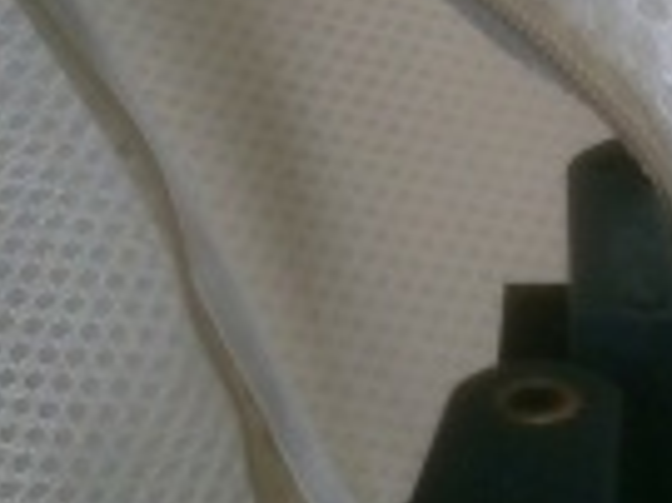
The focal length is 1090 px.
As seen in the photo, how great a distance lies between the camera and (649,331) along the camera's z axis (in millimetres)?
80

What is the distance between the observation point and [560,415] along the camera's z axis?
0.236 ft

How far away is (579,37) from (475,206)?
0.061 m

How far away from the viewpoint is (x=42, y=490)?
148 mm

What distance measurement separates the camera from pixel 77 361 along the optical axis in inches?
6.12

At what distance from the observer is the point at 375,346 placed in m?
0.178

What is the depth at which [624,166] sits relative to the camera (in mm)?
115

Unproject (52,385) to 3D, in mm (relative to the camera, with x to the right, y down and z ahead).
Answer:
(-35, 17, 154)

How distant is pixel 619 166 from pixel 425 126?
0.223 ft

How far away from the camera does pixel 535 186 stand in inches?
6.81

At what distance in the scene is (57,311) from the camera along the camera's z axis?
155 mm

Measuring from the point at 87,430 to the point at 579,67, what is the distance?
0.080m

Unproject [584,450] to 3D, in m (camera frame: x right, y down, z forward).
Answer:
(0.016, 0.013, 0.068)

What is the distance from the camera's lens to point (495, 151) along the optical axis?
6.90 inches

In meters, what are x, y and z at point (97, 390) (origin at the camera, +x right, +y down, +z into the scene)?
(-0.030, 0.018, 0.155)
